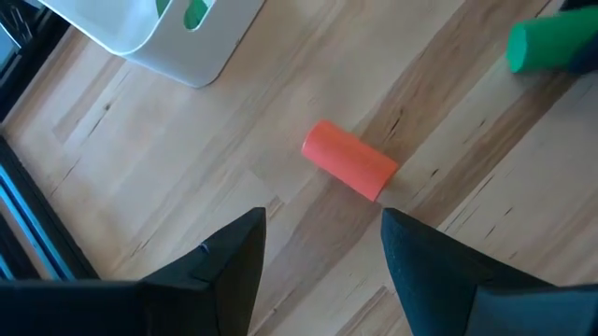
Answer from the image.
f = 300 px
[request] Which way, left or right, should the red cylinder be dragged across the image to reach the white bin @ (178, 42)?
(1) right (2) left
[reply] (2)
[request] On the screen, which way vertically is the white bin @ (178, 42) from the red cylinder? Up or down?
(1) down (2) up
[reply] (2)
